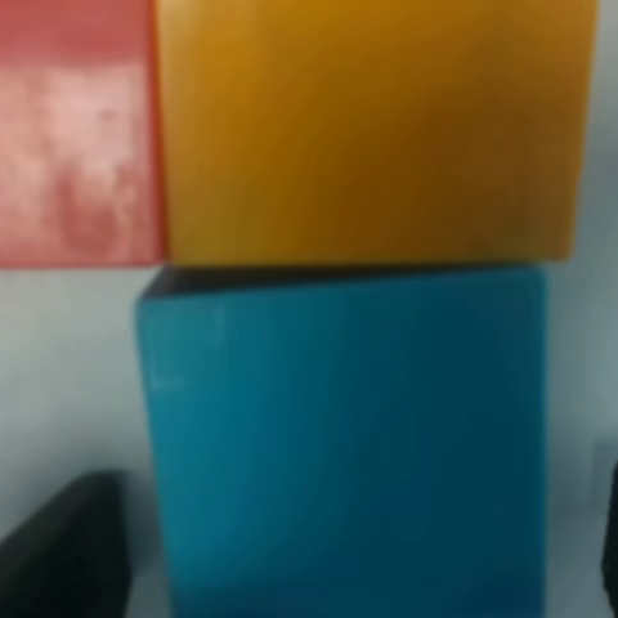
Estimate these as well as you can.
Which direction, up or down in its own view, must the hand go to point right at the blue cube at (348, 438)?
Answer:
up
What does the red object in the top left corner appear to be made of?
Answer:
Smooth, shiny plastic
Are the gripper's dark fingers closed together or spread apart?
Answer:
The dark fingers are spread apart, one on each side of the view.
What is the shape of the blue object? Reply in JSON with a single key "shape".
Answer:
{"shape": "cube"}
